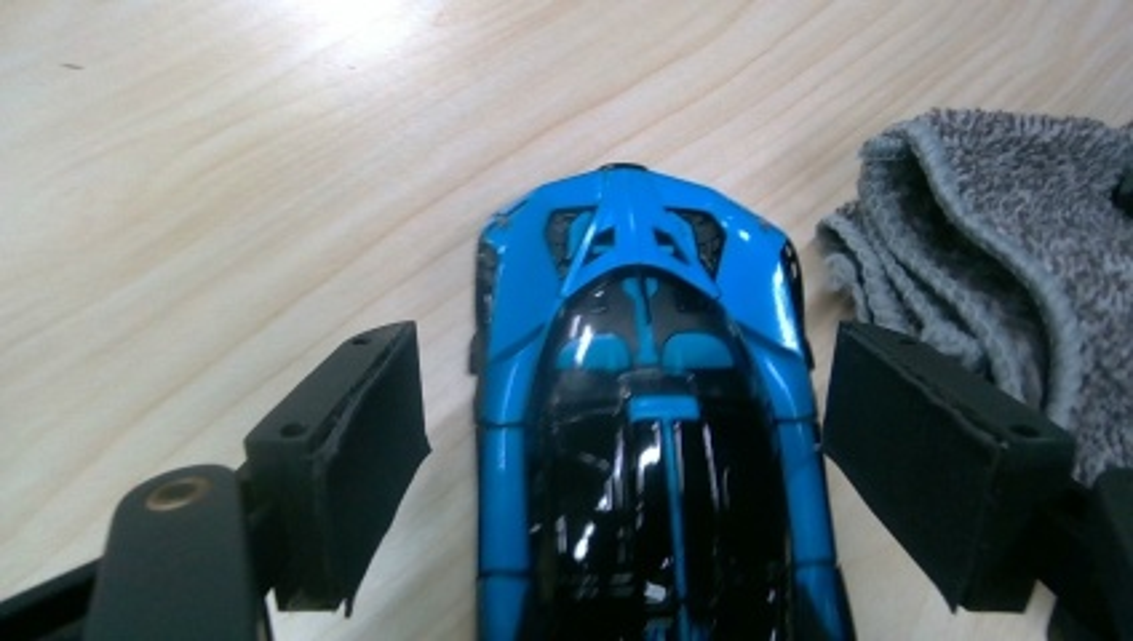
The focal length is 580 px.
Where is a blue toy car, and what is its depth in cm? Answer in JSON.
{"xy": [658, 540], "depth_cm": 8.7}
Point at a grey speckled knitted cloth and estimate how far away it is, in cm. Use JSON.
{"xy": [968, 174], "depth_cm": 12.0}
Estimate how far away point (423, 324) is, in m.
0.135
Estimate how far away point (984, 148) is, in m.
0.123
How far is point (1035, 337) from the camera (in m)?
0.111
